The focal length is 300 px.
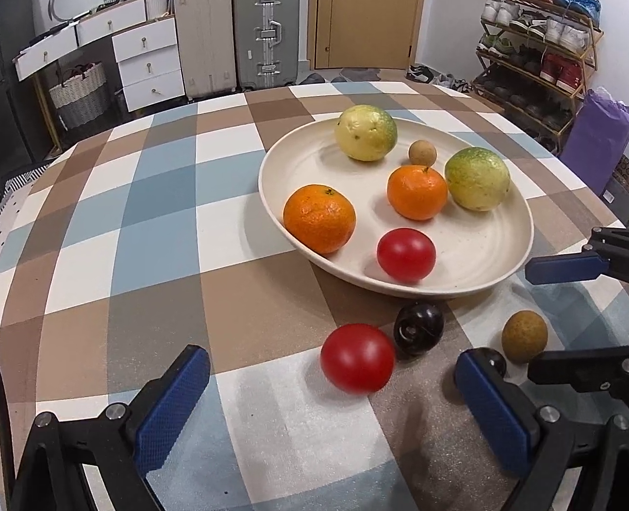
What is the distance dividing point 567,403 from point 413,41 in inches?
114.95

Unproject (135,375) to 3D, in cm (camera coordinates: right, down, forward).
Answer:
(-10.7, 6.9, 14.3)

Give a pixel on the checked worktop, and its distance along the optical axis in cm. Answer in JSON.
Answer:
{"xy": [155, 230], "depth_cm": 21.9}

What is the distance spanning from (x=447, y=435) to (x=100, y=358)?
0.210 meters

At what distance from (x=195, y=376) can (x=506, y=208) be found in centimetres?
26.1

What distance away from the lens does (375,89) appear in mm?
445

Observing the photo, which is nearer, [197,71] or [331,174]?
[331,174]

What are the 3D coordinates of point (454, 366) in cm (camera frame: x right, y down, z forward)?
(8.1, 6.4, 15.1)

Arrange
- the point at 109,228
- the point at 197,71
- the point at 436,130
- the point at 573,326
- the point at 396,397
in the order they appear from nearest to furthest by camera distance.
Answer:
the point at 396,397 → the point at 573,326 → the point at 109,228 → the point at 436,130 → the point at 197,71

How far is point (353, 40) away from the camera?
1.990 meters

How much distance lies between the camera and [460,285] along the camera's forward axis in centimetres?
18.1

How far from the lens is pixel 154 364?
0.487 ft

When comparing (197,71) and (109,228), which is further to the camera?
(197,71)

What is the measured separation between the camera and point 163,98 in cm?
144.6

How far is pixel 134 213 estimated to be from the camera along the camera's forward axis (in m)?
0.233

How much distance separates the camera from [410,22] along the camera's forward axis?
76.04 inches

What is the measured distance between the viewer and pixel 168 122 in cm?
35.8

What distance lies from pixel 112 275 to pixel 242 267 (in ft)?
0.348
